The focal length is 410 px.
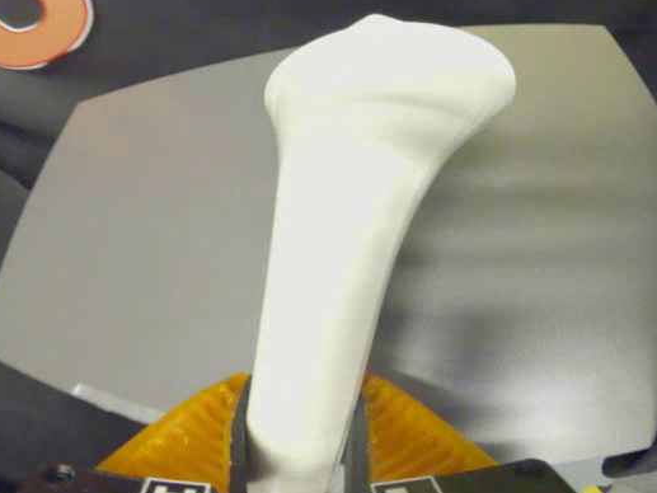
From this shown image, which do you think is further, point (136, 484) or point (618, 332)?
point (618, 332)

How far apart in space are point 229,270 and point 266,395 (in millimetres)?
92

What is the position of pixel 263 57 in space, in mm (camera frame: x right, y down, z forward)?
(-43, -148, 251)

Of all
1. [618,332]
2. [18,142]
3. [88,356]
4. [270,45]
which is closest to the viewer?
[618,332]

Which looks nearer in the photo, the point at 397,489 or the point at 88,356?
the point at 397,489

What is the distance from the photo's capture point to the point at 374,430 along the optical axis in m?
0.105

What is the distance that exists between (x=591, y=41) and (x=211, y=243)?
28.9cm

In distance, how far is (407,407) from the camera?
0.385ft

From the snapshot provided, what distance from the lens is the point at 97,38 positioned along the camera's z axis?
1.270ft

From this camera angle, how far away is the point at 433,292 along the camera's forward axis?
0.548 ft

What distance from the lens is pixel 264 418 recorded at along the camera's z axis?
112 mm

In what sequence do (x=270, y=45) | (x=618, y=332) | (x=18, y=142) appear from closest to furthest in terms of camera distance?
1. (x=618, y=332)
2. (x=270, y=45)
3. (x=18, y=142)

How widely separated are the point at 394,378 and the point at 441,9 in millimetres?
423

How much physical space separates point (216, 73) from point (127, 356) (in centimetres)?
22.1

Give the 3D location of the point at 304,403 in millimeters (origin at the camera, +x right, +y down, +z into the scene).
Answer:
(-6, 53, 112)

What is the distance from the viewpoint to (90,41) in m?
0.390

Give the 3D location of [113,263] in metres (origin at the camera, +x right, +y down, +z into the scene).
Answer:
(-0.124, 0.014, 0.215)

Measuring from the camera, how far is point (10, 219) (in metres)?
0.594

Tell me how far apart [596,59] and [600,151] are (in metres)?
0.092

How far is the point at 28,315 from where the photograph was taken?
22.1 centimetres

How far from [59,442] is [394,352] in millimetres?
708

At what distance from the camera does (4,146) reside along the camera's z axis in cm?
53.9

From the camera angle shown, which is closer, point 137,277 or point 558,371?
point 558,371
